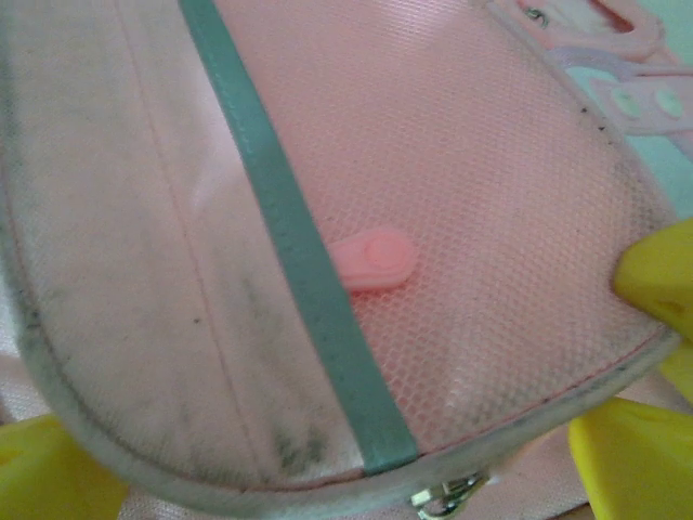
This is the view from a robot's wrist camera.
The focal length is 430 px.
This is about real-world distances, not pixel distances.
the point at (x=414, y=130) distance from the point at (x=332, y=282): 5 centimetres
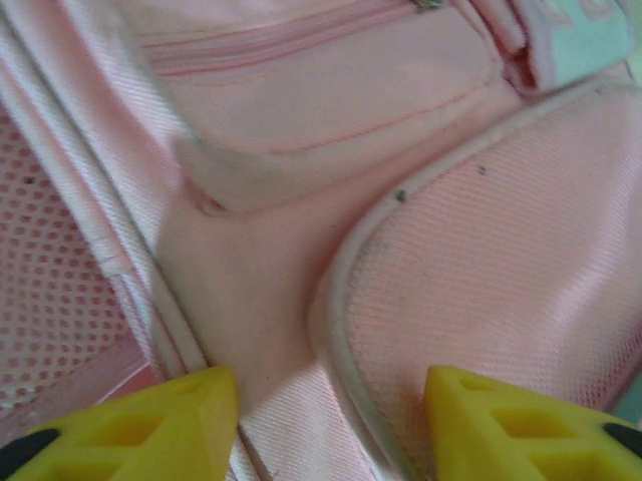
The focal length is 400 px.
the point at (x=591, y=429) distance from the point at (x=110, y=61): 11 centimetres
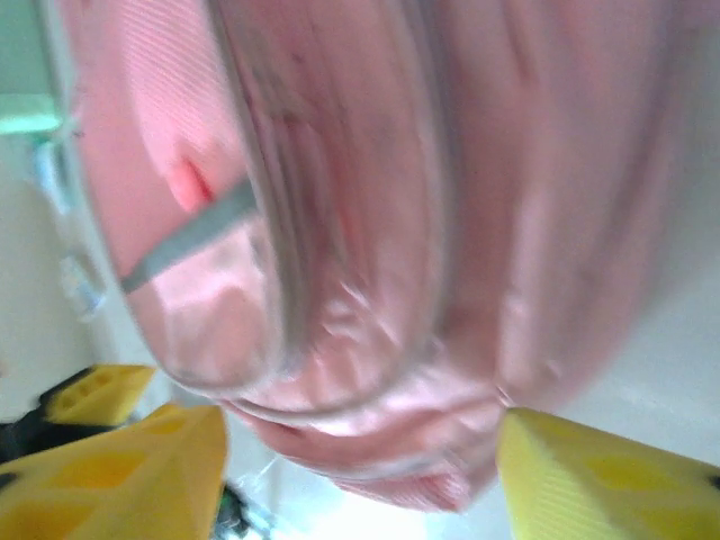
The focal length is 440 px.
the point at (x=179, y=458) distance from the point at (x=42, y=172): 64 centimetres
